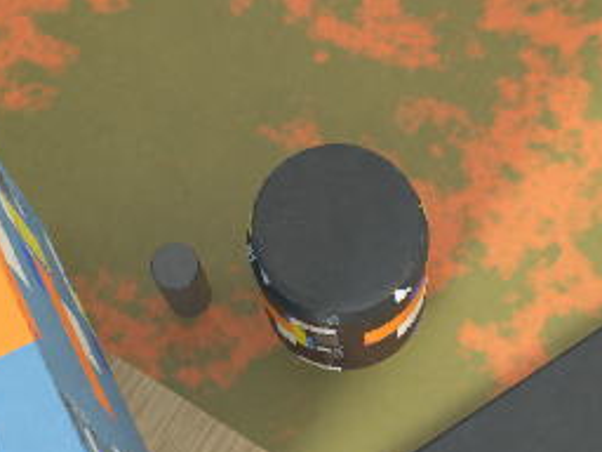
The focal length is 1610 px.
Estimate how far from the lens the jar near (339, 255) is. (in centimetres) No need to be exact.
70
Determine whether the surface at (370, 264) is positioned at a distance of less than 100 centimetres from the camera.
Yes
Compare the depth of the surface at (31, 290) and the surface at (215, 163). Which is farther?
surface at (215, 163)
From this vantage point, how far off is the surface at (452, 443) in centimetres? No need to be exact.
78
Would the surface at (38, 450) be more than 80 centimetres from the camera in this shot?
No
